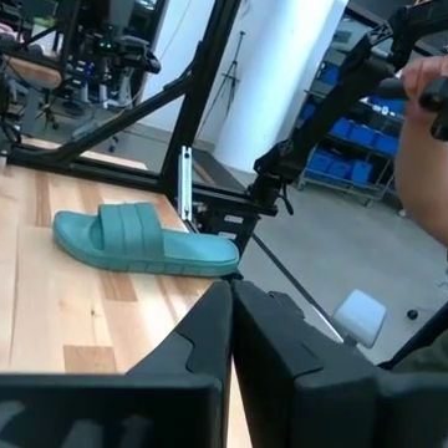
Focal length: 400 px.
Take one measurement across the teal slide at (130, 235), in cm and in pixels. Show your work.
Actual size ≈ 26.4 cm
Edges: (53, 230), (234, 244)
Size in the image = √((234 - 53)² + (244 - 230)²) = 182 px
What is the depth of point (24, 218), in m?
0.56
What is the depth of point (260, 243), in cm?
326.0
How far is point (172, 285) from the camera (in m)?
0.53
